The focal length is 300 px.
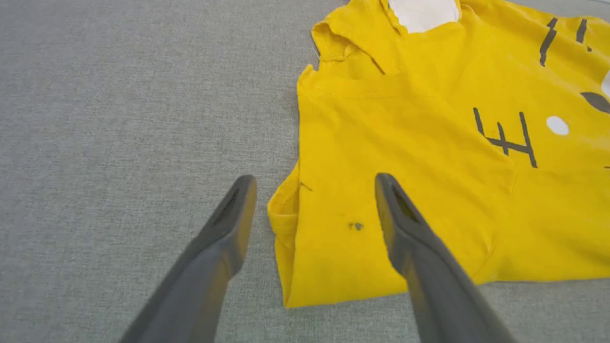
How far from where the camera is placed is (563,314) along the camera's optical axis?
16.7cm

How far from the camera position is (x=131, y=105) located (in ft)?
0.661

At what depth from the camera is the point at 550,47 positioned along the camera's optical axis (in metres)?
0.268

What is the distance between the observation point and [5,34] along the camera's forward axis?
234 millimetres

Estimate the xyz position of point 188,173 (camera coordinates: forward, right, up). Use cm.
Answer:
(18.2, -7.0, -0.1)

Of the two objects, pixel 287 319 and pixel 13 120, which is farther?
pixel 13 120

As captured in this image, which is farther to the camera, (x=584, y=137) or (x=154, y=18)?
(x=154, y=18)

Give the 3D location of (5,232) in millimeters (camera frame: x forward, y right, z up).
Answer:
(160, -165, -34)

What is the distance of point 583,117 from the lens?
22.6 cm

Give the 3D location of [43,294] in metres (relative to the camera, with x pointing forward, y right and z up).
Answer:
(0.148, -0.132, -0.063)

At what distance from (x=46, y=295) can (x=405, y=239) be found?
0.582 feet

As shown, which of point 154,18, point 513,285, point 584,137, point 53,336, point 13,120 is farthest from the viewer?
point 154,18

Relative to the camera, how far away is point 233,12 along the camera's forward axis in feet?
0.850

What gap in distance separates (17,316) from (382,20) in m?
0.313

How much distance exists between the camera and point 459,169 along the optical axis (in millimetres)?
188

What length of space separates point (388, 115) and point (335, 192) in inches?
2.76

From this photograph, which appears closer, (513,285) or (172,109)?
(513,285)

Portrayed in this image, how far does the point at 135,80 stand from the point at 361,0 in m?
0.200

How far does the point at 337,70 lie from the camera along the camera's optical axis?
0.748ft

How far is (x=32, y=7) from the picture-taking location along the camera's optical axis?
0.830 feet

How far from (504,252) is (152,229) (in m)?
0.197

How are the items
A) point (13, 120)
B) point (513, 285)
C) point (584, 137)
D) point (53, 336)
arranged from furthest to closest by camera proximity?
point (584, 137), point (13, 120), point (513, 285), point (53, 336)

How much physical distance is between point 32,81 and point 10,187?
0.284 ft
